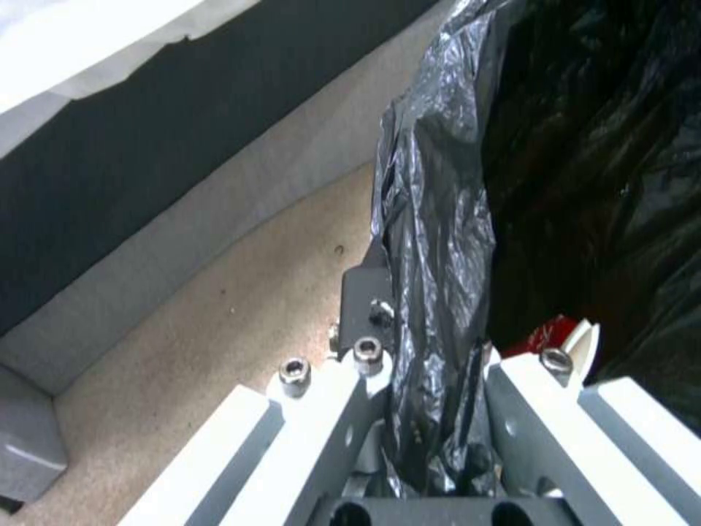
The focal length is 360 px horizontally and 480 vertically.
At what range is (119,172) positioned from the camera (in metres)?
0.361

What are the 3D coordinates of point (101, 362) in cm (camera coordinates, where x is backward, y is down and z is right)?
(-56.7, 11.7, -40.3)

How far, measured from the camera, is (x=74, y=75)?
27.2cm

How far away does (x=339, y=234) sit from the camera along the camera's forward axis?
2.068ft

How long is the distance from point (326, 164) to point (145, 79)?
0.366 m

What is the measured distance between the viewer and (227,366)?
53.1cm

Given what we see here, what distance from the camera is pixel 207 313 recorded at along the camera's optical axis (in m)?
0.585

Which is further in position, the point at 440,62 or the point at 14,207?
the point at 14,207

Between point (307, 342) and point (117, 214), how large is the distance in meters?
0.270

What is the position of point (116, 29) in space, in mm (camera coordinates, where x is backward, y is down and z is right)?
(-278, -142, -186)

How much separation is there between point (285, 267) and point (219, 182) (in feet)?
0.489

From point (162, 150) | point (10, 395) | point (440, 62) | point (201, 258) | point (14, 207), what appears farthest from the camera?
point (201, 258)

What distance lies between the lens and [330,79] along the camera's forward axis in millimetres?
521

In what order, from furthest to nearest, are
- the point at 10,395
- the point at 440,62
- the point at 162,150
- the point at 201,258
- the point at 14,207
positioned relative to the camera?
the point at 201,258 → the point at 10,395 → the point at 162,150 → the point at 14,207 → the point at 440,62

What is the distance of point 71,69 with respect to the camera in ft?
0.886

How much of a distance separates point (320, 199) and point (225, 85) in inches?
11.78

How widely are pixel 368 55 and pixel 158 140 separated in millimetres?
345

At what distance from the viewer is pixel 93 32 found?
0.883ft

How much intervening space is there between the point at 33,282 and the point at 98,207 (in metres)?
0.094

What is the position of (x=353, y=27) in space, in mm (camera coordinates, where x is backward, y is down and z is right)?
(-509, -259, 5)

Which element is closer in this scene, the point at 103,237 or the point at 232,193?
the point at 103,237

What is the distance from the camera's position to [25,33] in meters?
0.244

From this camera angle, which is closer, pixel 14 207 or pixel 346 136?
pixel 14 207
